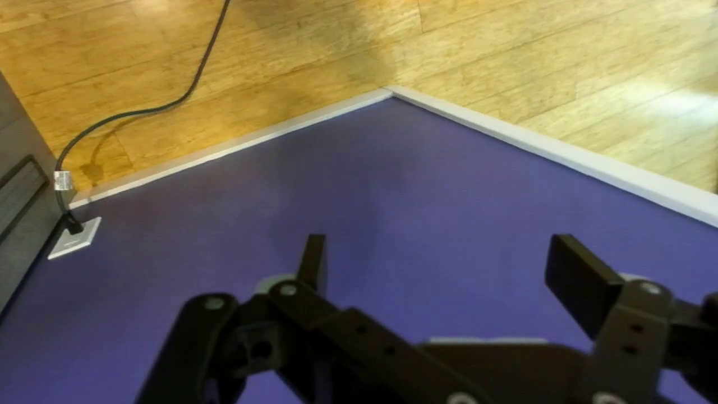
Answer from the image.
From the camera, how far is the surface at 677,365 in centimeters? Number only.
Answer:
11.5
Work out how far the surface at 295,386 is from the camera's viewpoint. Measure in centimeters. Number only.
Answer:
10.9
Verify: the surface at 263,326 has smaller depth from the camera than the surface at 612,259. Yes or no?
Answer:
yes
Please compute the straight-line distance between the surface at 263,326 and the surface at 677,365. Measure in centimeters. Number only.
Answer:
11.5
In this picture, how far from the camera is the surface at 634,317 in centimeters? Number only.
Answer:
9.6
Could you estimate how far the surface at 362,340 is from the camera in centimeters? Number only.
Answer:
8.8
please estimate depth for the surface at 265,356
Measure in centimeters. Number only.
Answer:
11.5
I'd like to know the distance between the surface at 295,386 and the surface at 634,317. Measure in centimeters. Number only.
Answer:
8.5
